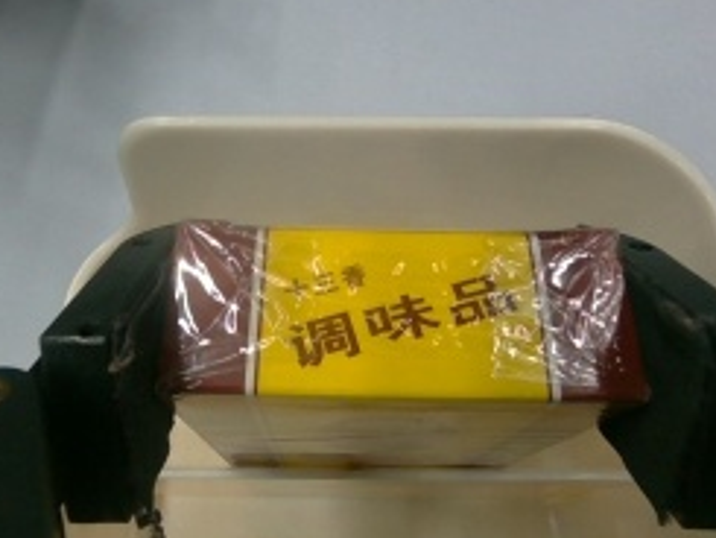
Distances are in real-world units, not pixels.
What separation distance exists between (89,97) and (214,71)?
5.2 cm

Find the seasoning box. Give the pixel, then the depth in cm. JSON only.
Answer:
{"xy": [398, 317], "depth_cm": 6.6}

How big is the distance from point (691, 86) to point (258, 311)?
259 mm

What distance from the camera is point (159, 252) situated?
3.14 inches

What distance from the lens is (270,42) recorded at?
0.265 metres

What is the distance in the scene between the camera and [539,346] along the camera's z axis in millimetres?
70

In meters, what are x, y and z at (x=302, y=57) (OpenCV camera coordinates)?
(-0.024, -0.089, 0.262)

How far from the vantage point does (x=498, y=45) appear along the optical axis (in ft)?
0.884

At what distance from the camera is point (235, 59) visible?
260 mm

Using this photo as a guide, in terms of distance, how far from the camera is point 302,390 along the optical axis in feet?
0.209

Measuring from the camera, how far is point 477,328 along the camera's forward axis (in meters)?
0.068

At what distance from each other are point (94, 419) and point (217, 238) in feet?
0.077

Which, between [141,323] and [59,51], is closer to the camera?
[141,323]

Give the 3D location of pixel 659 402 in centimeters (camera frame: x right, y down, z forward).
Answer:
(3.5, 1.5, 7.6)

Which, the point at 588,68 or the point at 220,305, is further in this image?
the point at 588,68

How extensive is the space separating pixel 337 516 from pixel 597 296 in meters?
0.136

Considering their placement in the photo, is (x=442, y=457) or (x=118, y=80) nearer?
(x=442, y=457)

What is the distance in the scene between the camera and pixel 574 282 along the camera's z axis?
0.244 feet
